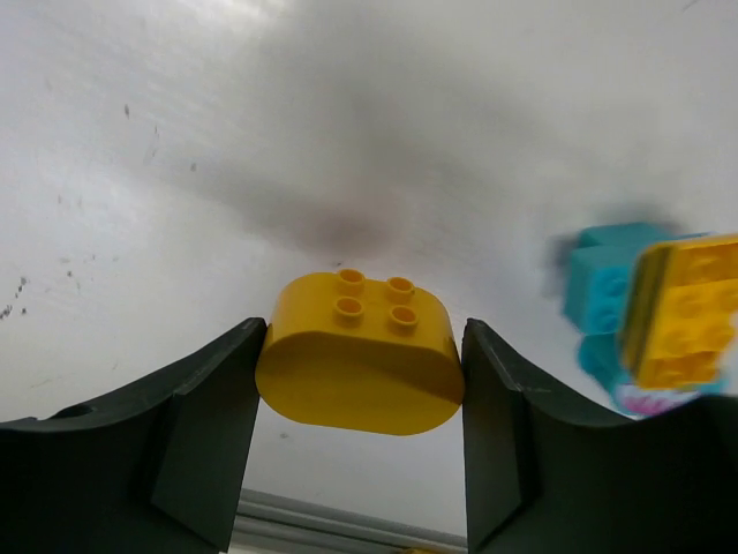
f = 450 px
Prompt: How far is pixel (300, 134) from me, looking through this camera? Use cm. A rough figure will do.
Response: 17 cm

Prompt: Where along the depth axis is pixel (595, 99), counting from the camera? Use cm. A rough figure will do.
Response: 18 cm

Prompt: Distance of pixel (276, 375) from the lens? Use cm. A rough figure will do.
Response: 13 cm

